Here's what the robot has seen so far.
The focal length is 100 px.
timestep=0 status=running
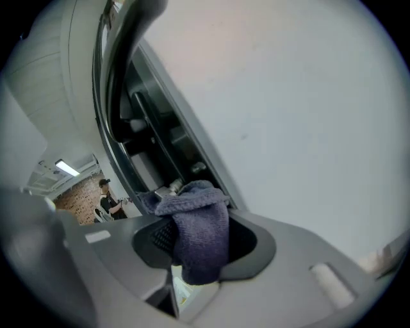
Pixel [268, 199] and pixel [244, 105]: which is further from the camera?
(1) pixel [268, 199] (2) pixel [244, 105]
1
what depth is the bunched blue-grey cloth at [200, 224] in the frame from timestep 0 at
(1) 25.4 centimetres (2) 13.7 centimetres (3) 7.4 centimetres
3
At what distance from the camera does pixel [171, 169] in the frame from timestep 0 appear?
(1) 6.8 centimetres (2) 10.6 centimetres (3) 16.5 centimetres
2
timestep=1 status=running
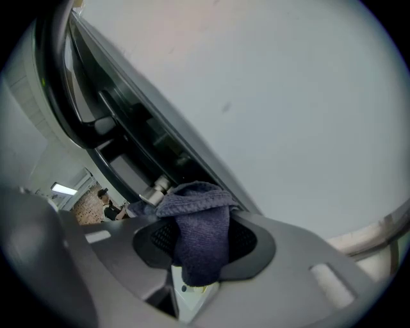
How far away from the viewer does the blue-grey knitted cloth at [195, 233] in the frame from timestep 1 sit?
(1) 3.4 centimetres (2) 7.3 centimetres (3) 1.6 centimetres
2
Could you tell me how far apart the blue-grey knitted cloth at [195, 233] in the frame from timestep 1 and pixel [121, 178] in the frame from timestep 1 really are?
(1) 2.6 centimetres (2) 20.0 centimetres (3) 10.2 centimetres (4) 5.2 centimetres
3
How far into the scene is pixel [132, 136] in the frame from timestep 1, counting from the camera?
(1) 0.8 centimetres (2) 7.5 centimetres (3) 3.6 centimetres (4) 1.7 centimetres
2
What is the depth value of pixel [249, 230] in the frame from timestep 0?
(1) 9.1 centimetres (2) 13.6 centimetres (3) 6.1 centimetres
3
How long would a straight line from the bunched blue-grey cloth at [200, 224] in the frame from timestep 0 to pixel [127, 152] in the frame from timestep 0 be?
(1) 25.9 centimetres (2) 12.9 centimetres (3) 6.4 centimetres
2
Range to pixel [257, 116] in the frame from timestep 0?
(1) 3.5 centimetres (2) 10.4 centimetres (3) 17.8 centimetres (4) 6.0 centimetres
4
